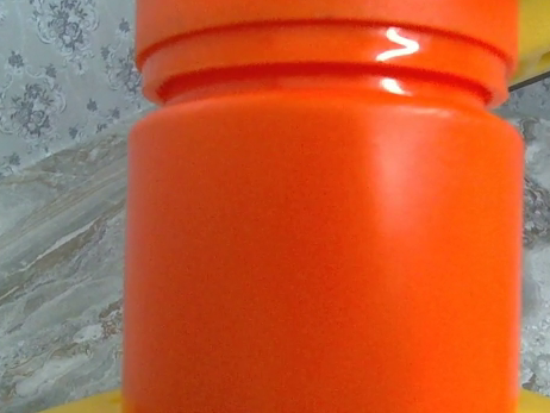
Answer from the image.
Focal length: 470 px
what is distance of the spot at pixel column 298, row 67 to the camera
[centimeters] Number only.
4.8
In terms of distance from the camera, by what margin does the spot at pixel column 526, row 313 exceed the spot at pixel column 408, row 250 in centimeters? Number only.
26.1
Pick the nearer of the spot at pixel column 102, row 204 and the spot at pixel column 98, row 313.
spot at pixel column 98, row 313
